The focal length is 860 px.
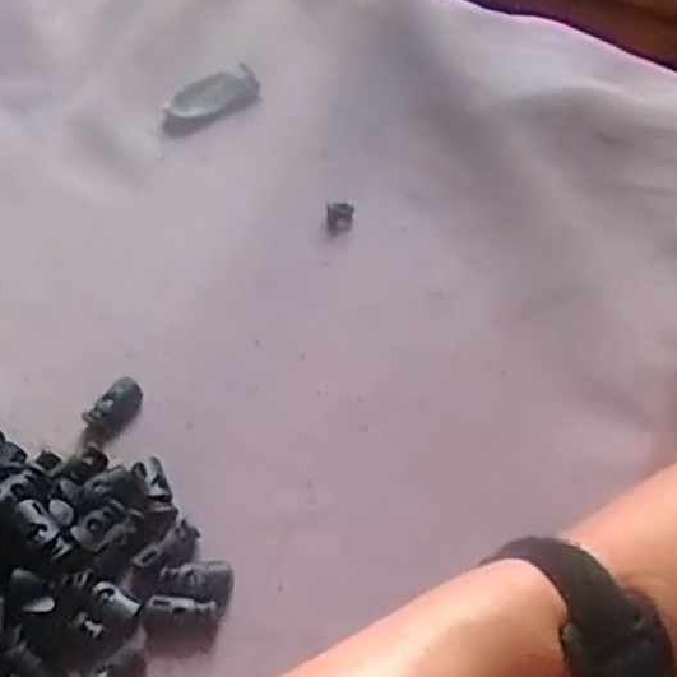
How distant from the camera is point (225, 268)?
0.443m

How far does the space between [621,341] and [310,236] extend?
6.42 inches

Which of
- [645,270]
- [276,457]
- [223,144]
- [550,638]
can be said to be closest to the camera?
[550,638]

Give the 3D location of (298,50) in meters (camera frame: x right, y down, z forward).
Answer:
(-0.024, -0.173, 0.516)

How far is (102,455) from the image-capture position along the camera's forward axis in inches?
14.42

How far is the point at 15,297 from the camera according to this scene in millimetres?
431

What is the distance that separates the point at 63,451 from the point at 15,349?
0.218 feet

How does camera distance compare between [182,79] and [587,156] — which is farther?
[182,79]

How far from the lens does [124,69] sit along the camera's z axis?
54.0 cm

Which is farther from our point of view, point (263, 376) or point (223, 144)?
point (223, 144)

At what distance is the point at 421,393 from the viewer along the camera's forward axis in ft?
1.273

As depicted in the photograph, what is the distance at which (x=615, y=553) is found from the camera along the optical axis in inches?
10.95

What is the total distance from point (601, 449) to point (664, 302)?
88mm

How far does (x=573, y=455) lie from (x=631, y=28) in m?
0.935

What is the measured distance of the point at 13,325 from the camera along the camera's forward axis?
0.420 metres

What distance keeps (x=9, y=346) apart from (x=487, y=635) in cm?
27.5

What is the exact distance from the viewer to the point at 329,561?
1.138 feet

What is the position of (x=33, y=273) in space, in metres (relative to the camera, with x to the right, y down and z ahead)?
(-0.155, -0.033, 0.440)

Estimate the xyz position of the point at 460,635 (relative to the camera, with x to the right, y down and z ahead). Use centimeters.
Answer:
(3.4, 8.3, 24.1)

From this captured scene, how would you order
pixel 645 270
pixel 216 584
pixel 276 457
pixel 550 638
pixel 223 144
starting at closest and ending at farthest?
pixel 550 638, pixel 216 584, pixel 276 457, pixel 645 270, pixel 223 144

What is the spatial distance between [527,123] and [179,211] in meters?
0.194

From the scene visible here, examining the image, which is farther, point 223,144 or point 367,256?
point 223,144

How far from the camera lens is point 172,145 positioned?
0.501 metres
